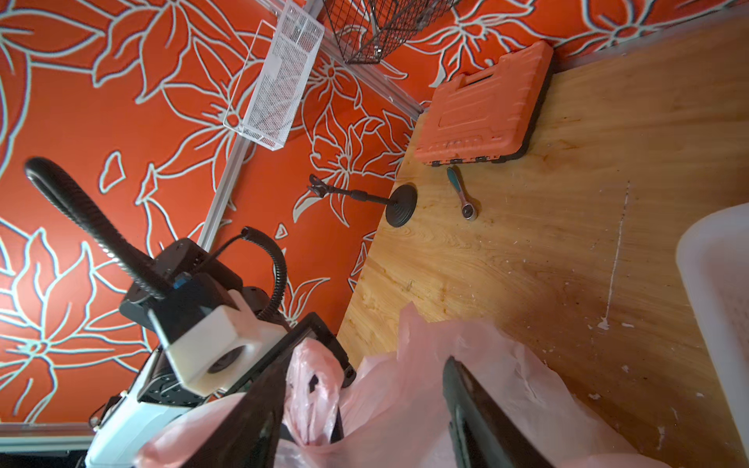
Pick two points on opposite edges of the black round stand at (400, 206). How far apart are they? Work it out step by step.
Physical size: about 11.4 cm
Edges: (393, 226), (408, 185)
Size in pixels = sqrt((408 - 393)^2 + (226 - 185)^2) = 44 px
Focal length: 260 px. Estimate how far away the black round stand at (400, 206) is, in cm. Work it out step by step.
Depth = focal length * physical size / size in pixels = 260 * 11.4 / 44 = 67.4 cm
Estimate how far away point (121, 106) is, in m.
0.537
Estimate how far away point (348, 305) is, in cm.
80.4
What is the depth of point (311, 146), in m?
0.733
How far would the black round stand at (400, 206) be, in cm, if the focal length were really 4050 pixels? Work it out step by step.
Depth = focal length * physical size / size in pixels = 4050 * 11.4 / 44 = 1049.3 cm
